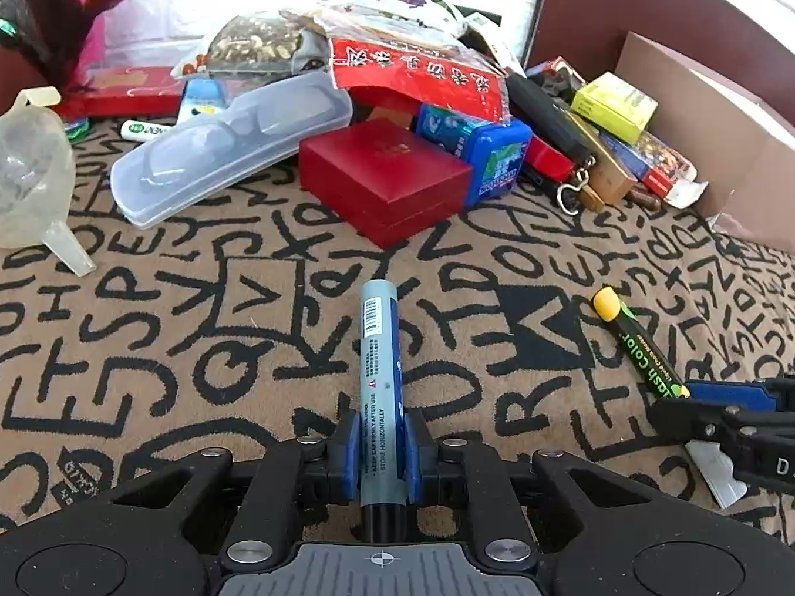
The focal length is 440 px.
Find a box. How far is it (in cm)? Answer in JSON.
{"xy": [382, 178], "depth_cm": 22.4}
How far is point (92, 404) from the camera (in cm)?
15.4
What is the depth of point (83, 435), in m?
0.145
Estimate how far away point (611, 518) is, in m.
0.061
